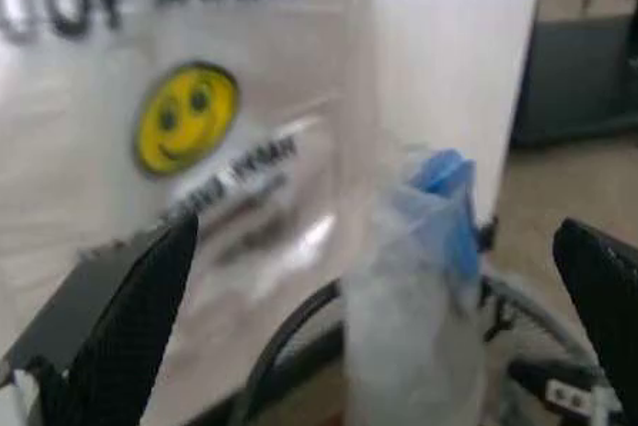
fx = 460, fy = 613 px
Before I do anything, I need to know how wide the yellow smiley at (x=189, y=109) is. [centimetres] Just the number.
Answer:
7.2
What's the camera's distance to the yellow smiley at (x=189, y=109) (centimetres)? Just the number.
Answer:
38.7
